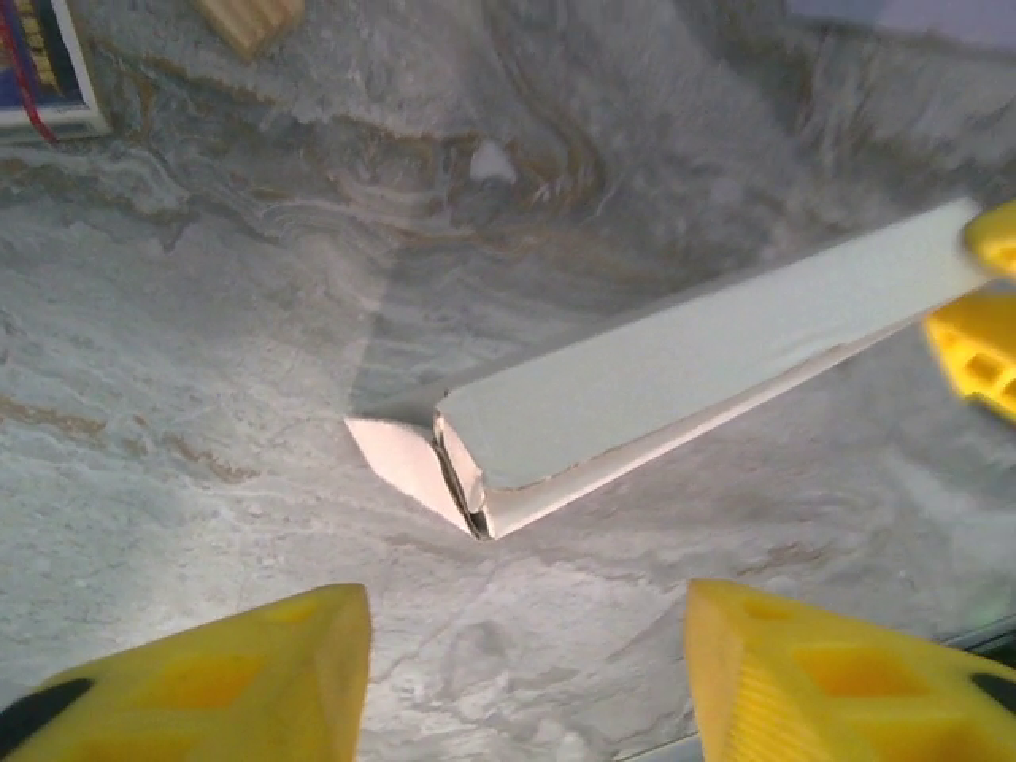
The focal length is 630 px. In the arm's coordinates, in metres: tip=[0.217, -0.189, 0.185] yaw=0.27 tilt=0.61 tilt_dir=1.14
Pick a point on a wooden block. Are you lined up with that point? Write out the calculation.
Wooden block: pixel (248, 24)
Going straight down, the gripper lands at: (348, 469)
Offset right in the image ≈ -0.038 m
Offset up in the image ≈ 0.164 m
Image right, in the arm's axes = (cos(yaw), sin(yaw)) = (cos(0.27), sin(0.27)) = (0.964, 0.267)
Image up, in the arm's axes = (-sin(yaw), cos(yaw)) = (-0.267, 0.964)
Move = offset right × image right + offset up × image up = -0.038 × (0.964, 0.267) + 0.164 × (-0.267, 0.964) = (-0.080, 0.148) m
Target = tip + move = (0.217, -0.189) + (-0.080, 0.148) = (0.137, -0.041) m
Distance to move = √((-0.080)² + 0.148²) = 0.168 m
Lined up (within 0.02 m)? 0.168 ≥ 0.02, so no
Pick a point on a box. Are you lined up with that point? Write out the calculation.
Box: pixel (48, 54)
Going straight down, the gripper lands at: (348, 469)
Offset right in the image ≈ -0.095 m
Offset up in the image ≈ 0.139 m
Image right, in the arm's axes = (cos(yaw), sin(yaw)) = (cos(0.27), sin(0.27)) = (0.964, 0.267)
Image up, in the arm's axes = (-sin(yaw), cos(yaw)) = (-0.267, 0.964)
Move = offset right × image right + offset up × image up = -0.095 × (0.964, 0.267) + 0.139 × (-0.267, 0.964) = (-0.129, 0.109) m
Target = tip + move = (0.217, -0.189) + (-0.129, 0.109) = (0.088, -0.080) m
Distance to move = √((-0.129)² + 0.109²) = 0.169 m
Lined up (within 0.02 m)? 0.169 ≥ 0.02, so no
